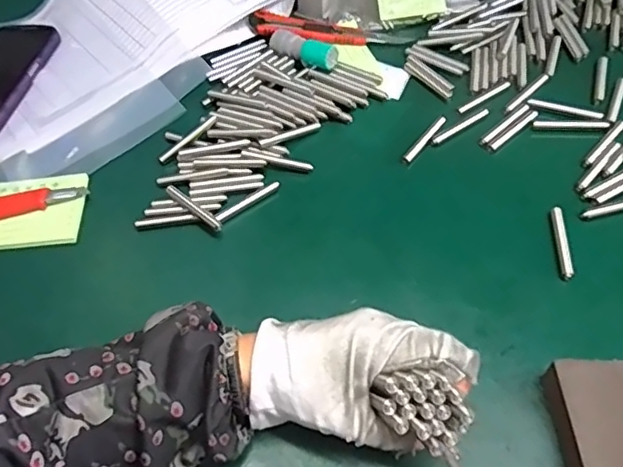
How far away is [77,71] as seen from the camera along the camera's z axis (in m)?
0.554

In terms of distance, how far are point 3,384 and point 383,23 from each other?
0.461 meters

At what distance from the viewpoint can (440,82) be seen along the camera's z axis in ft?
1.701

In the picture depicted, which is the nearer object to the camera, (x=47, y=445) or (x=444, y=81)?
(x=47, y=445)

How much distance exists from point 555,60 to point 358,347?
370 mm

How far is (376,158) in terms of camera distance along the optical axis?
472mm

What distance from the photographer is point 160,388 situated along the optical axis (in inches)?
11.69

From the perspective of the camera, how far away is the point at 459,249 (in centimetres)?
41.4

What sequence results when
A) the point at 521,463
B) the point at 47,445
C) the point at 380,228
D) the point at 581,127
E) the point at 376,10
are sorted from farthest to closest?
the point at 376,10 → the point at 581,127 → the point at 380,228 → the point at 521,463 → the point at 47,445

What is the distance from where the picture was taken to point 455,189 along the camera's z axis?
1.469 feet

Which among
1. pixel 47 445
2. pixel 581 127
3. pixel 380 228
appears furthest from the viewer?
pixel 581 127

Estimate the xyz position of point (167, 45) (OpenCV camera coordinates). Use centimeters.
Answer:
(-13.7, -17.9, 54.4)

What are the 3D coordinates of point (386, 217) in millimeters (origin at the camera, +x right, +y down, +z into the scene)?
(56, -12, 434)

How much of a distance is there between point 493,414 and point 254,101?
0.313 meters

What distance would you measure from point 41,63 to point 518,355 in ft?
1.679

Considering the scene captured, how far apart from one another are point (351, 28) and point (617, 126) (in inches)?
9.97

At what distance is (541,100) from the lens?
1.637 feet

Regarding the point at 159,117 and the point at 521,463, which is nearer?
the point at 521,463

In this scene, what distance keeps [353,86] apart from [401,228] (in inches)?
6.24

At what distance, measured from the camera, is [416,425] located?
0.286 meters

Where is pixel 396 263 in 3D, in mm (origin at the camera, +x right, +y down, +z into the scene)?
(60, 21, 408)

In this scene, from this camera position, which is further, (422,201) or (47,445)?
(422,201)

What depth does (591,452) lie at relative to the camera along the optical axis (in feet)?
1.001
